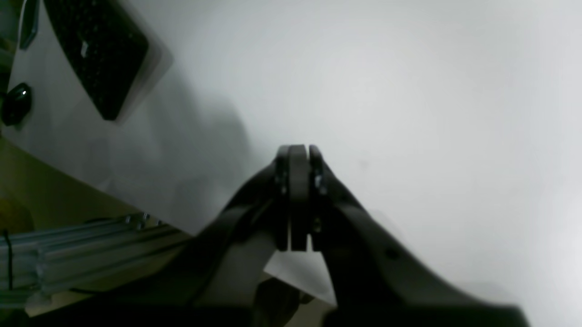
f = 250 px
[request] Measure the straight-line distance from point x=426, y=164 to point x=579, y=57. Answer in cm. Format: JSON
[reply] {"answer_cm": 10.7}
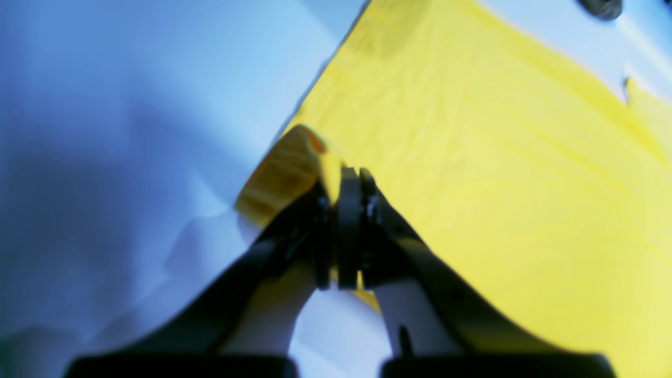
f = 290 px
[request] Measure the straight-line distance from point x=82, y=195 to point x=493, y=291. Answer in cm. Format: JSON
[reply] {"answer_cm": 31.5}
